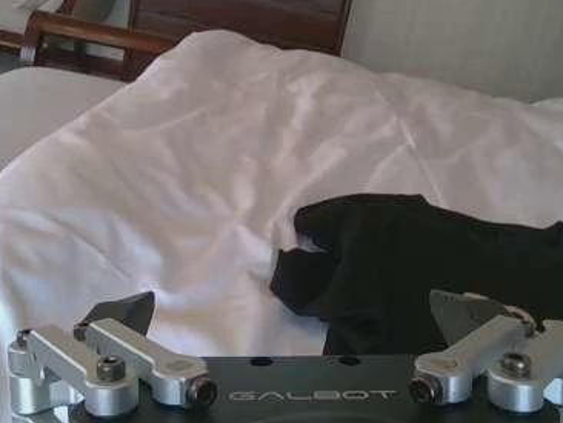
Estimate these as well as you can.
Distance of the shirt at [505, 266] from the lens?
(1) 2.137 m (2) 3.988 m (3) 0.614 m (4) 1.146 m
(3)
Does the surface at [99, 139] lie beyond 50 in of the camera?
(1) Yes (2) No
(2)
